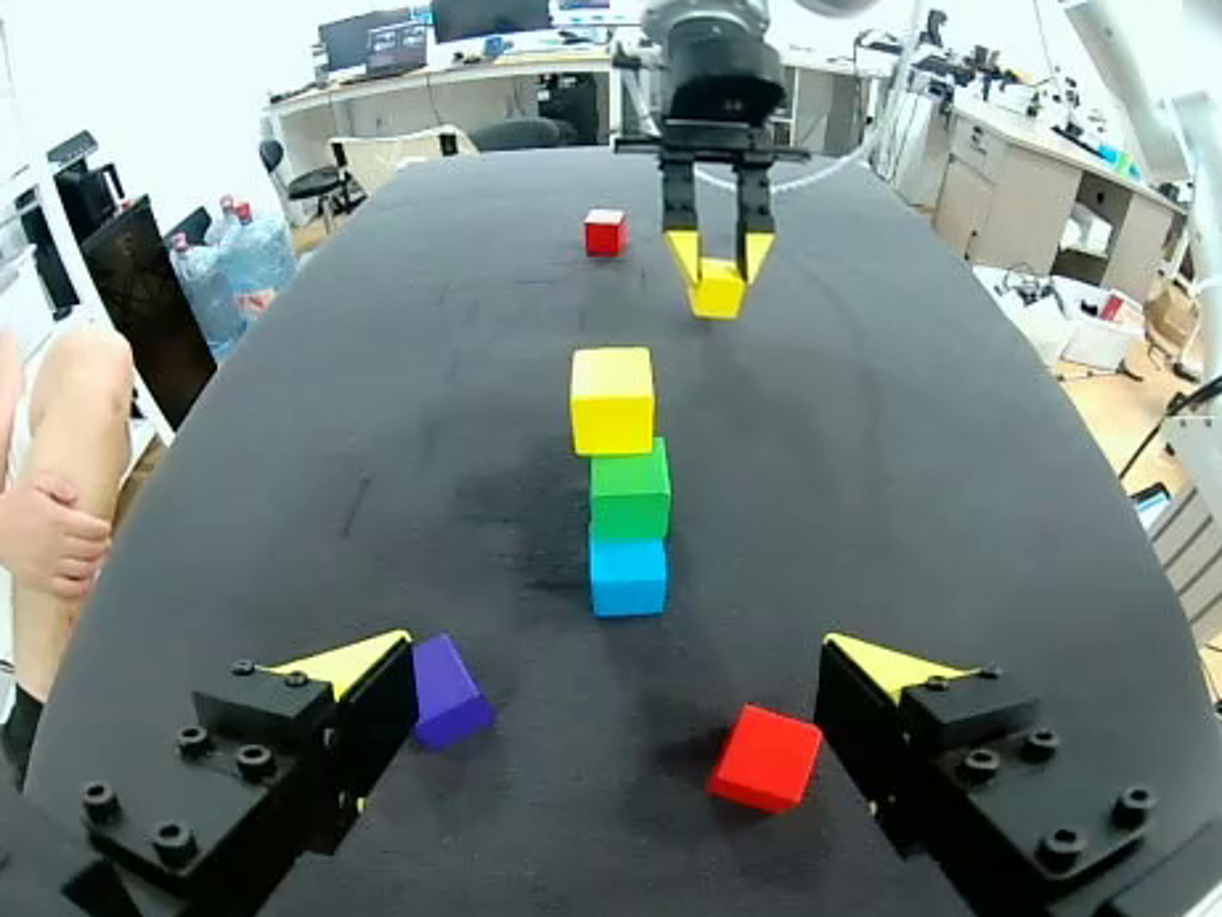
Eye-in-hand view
A grasp on the yellow cube seen at (608, 375) requires a jaw opening of about 0.030 metres.
The distance from the red cube seen at (767, 759) to the yellow cube seen at (608, 375) is 0.153 metres.
A gripper closing on the green cube seen at (626, 486) needs an opening of about 0.029 metres.
A grasp on the blue cube seen at (626, 571) requires a jaw opening of about 0.029 metres.
